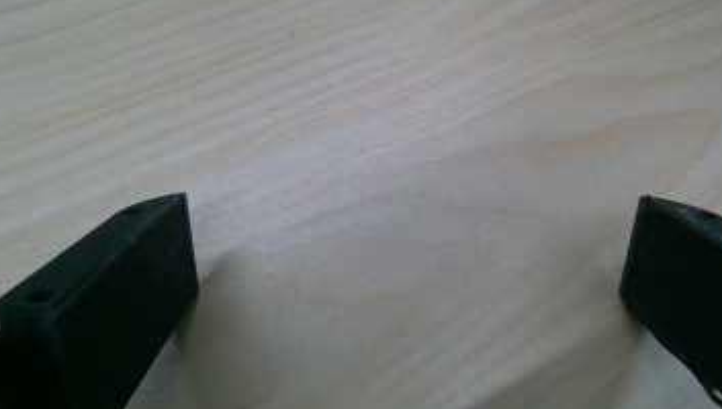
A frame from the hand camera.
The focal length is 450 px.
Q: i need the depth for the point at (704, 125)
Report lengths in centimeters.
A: 11.4 centimeters
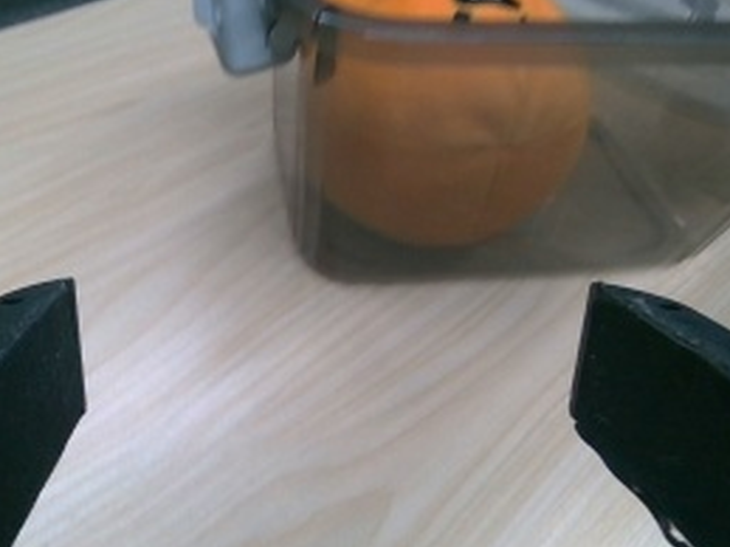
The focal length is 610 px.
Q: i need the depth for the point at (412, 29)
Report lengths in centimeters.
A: 17.0 centimeters
